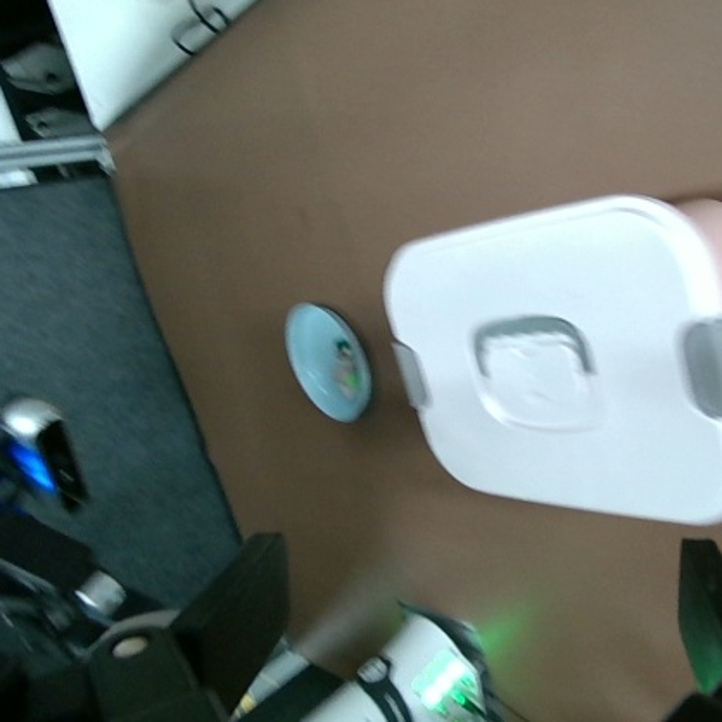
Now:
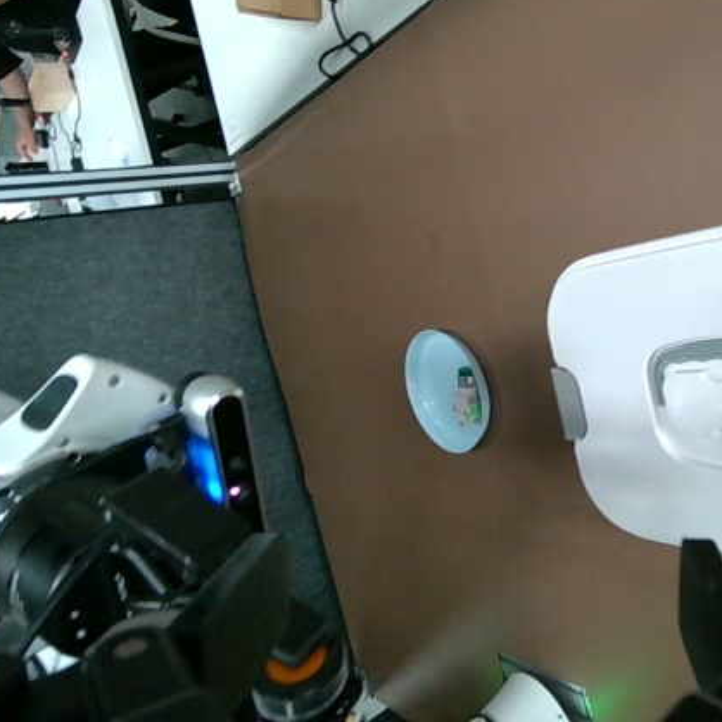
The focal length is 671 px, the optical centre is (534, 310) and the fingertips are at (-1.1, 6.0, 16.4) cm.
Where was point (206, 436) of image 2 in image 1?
[34, 453]
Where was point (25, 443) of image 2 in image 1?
out of view
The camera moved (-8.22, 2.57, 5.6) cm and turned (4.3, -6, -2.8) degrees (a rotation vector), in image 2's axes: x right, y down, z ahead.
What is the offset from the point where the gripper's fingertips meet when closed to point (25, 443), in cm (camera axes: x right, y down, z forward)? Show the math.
Match in image 1: out of view, so can't triangulate
Depth by eye ~ 26.6 cm
Right of the camera ~ -20.5 cm
Down from the camera ~ 5.3 cm
From the fingertips = (right, down, depth) - fingertips = (-20.5, 5.3, 26.6) - (-1.1, 6.0, 16.4) = (-19.4, -0.7, 10.2) cm
Between the fingers? no
